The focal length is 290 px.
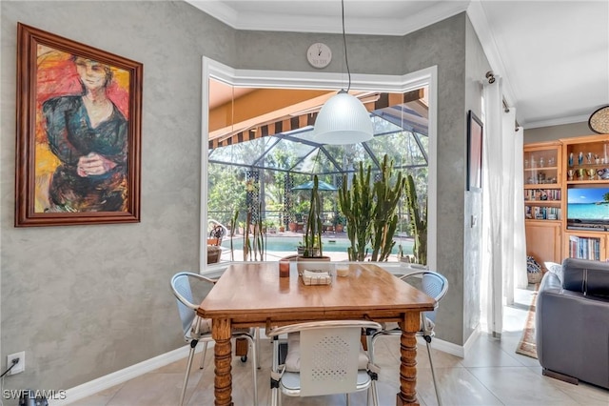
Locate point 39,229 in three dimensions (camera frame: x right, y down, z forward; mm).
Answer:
(-1591, 157, 1730)

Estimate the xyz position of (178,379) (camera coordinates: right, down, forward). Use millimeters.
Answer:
(-912, 1276, 2084)

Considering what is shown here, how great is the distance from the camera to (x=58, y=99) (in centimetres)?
177

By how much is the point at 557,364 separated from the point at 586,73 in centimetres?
346

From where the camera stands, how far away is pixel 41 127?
1.71 meters

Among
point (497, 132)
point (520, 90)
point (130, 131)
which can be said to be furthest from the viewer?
point (520, 90)

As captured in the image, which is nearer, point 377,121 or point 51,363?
point 51,363

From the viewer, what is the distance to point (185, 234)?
241 centimetres

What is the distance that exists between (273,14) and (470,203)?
2517 millimetres

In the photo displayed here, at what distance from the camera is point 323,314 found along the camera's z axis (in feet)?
4.67

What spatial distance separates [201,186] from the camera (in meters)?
2.53

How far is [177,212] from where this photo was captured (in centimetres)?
237

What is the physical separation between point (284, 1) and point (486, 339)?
11.9 ft

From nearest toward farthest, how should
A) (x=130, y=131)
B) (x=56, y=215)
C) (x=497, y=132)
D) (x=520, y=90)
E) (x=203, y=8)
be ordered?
(x=56, y=215) → (x=130, y=131) → (x=203, y=8) → (x=497, y=132) → (x=520, y=90)

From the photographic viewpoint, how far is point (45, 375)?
1756 millimetres

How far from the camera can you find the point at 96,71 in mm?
1934

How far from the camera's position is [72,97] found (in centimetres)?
183

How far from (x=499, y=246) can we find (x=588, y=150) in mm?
3580

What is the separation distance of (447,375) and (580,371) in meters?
0.87

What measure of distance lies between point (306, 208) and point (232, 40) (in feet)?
5.82

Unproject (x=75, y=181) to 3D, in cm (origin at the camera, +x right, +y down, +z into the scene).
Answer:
(-148, -14, 186)

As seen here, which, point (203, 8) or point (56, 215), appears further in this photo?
point (203, 8)

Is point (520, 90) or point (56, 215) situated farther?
point (520, 90)
